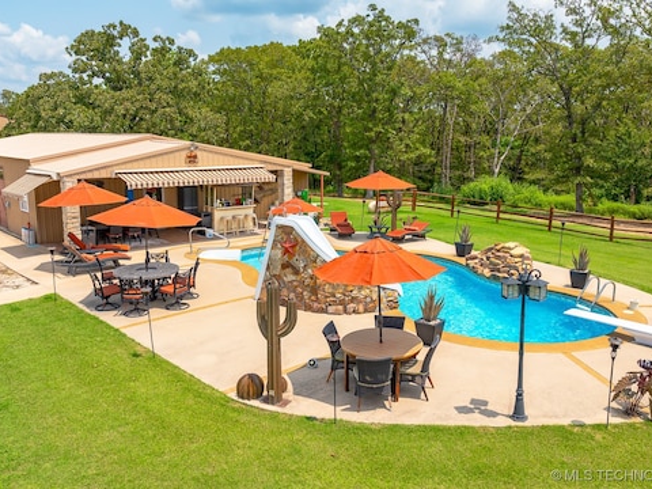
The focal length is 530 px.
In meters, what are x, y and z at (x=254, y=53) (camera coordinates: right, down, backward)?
(-7.25, -19.38, -53.90)

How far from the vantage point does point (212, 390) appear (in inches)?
363

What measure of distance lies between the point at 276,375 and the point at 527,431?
3.98m

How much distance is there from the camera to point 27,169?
69.2 ft

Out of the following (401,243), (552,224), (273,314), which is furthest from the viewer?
(552,224)

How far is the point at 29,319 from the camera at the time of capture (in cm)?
1266

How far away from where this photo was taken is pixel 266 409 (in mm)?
8589

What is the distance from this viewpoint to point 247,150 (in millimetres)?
51242

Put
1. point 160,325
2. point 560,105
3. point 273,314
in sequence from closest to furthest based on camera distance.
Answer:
point 273,314, point 160,325, point 560,105

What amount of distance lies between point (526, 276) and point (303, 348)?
5.05 meters

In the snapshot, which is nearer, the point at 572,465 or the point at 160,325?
the point at 572,465

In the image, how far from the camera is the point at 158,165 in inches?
870

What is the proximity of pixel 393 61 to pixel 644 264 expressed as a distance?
89.4 ft

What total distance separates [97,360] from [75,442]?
117 inches

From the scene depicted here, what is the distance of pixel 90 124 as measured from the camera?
42.0m

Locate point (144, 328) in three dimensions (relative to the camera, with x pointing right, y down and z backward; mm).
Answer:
(-4222, 1944, -12337)

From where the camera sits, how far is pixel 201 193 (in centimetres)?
2637

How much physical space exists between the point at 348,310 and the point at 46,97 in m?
40.1

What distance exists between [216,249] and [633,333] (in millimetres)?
14692

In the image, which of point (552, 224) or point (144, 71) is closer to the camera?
point (552, 224)

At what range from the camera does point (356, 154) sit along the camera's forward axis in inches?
1737

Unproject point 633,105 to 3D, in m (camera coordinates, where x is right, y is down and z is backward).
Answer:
(23.60, -10.68, -40.88)

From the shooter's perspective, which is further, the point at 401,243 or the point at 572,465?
the point at 401,243
